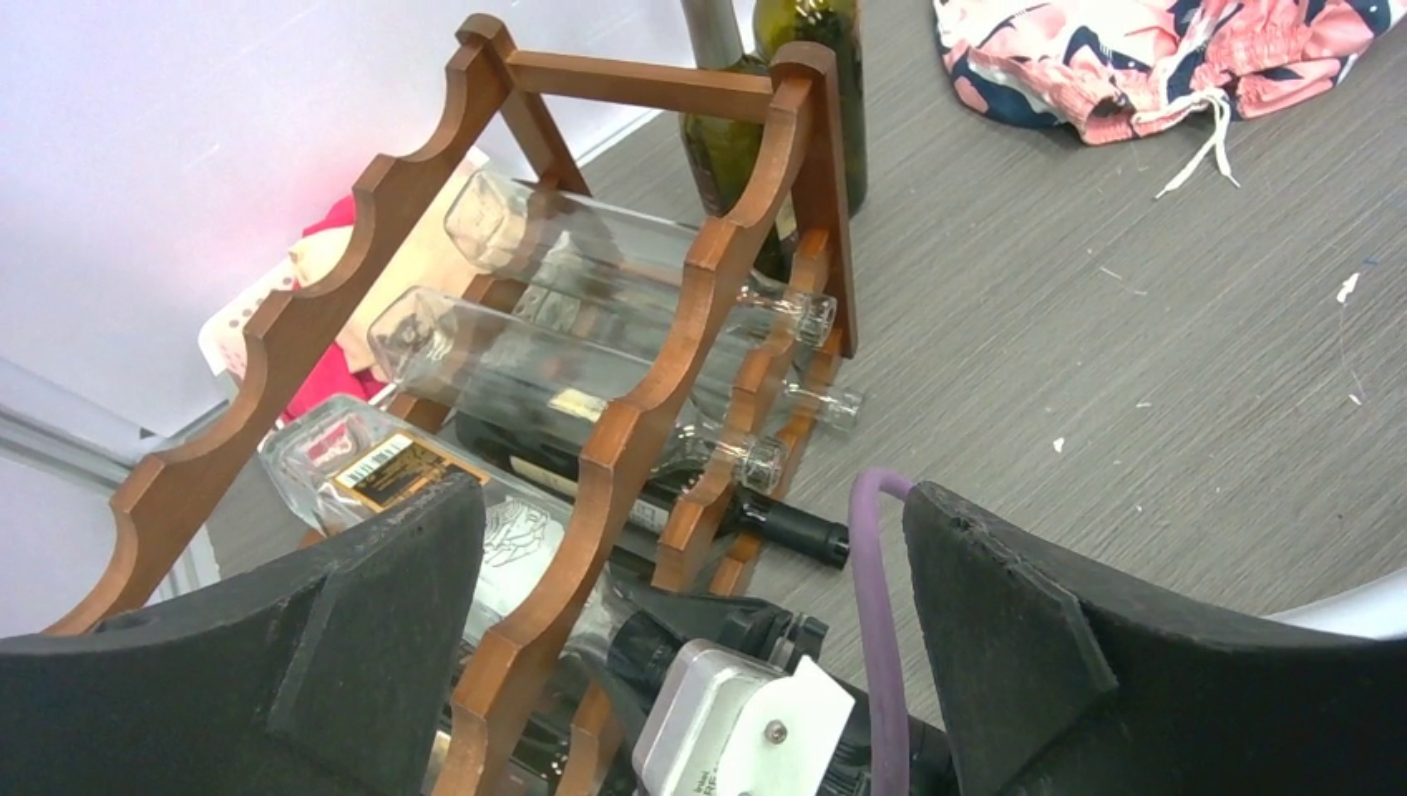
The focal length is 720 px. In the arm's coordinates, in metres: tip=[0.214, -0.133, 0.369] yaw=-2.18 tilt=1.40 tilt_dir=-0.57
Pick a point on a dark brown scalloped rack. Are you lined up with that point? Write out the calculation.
Dark brown scalloped rack: pixel (500, 78)
Going straight down, the gripper lands at: (781, 632)
Offset right in the image ≈ -0.150 m
Offset up in the image ≈ 0.327 m
Image right, in the arm's axes = (cos(yaw), sin(yaw)) = (cos(-2.18), sin(-2.18)) = (-0.572, -0.820)
Image up, in the arm's axes = (-sin(yaw), cos(yaw)) = (0.820, -0.572)
Move = offset right * image right + offset up * image up = -0.150 * (-0.572, -0.820) + 0.327 * (0.820, -0.572) = (0.354, -0.064) m
Target = tip + move = (0.214, -0.133) + (0.354, -0.064) = (0.568, -0.197) m
Length of the move = sqrt(0.354^2 + (-0.064)^2) = 0.360 m
Lined up (within 0.02 m)? 0.360 >= 0.02, so no
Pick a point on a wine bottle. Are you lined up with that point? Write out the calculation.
Wine bottle: pixel (720, 140)
Going straight down, the gripper lands at: (781, 632)
Offset right in the image ≈ -0.025 m
Offset up in the image ≈ 0.307 m
Image right, in the arm's axes = (cos(yaw), sin(yaw)) = (cos(-2.18), sin(-2.18)) = (-0.572, -0.820)
Image up, in the arm's axes = (-sin(yaw), cos(yaw)) = (0.820, -0.572)
Move = offset right * image right + offset up * image up = -0.025 * (-0.572, -0.820) + 0.307 * (0.820, -0.572) = (0.266, -0.155) m
Target = tip + move = (0.214, -0.133) + (0.266, -0.155) = (0.480, -0.288) m
Length of the move = sqrt(0.266^2 + (-0.155)^2) = 0.308 m
Lined up (within 0.02 m)? 0.308 >= 0.02, so no
